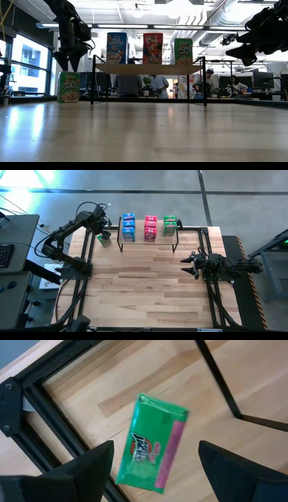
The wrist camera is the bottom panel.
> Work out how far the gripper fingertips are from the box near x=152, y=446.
0.9 cm
